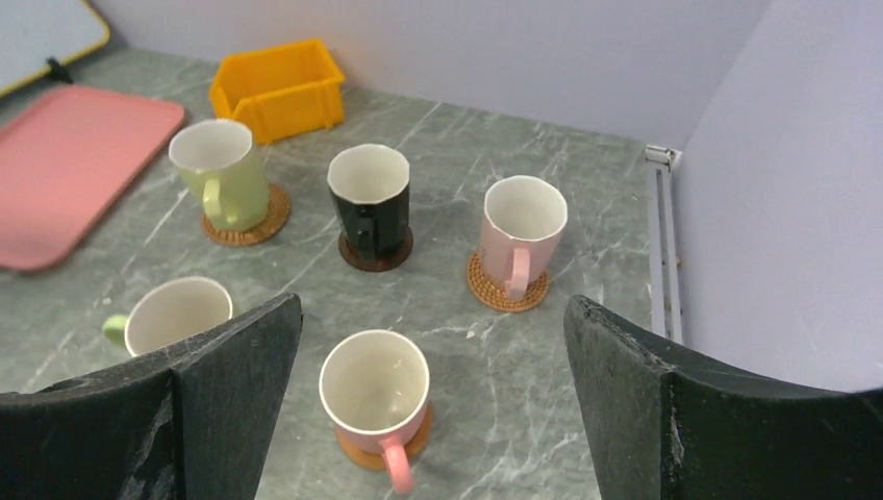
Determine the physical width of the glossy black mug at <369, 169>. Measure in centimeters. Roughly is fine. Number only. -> 7
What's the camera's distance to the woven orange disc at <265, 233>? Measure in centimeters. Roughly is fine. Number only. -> 54
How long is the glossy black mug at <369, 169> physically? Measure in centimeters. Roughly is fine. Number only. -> 13
